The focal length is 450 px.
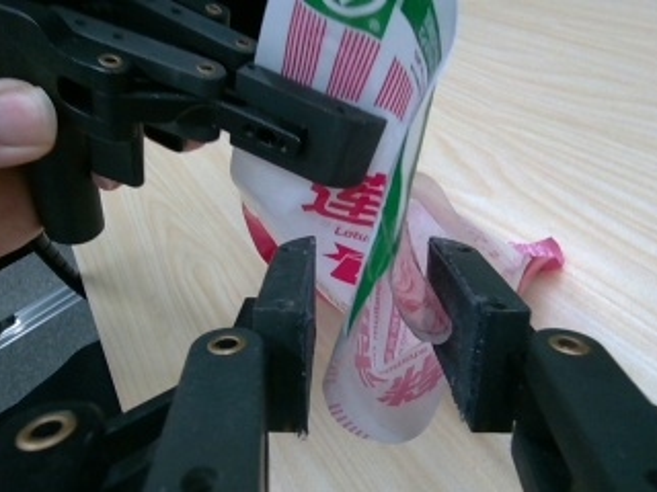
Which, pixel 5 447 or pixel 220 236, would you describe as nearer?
pixel 5 447

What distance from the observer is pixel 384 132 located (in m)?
0.12

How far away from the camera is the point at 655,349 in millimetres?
187

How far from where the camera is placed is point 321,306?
9.73 inches

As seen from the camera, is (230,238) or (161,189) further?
(161,189)

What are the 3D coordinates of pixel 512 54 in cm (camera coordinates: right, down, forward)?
(14.8, -15.5, 35.5)

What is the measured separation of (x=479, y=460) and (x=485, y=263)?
0.12 m

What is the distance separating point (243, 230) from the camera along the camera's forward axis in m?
0.30

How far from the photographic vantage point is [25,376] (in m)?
1.15

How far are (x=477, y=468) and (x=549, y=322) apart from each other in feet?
0.25

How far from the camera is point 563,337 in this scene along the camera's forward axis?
0.235ft

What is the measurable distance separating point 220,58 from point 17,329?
1431 mm

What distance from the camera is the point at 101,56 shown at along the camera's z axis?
106mm

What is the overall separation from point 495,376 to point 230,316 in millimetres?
203

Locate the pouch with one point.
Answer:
(382, 370)

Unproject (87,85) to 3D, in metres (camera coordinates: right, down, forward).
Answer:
(-0.057, -0.038, 0.105)

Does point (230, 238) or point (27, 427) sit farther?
point (230, 238)

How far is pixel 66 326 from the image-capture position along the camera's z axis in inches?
48.16
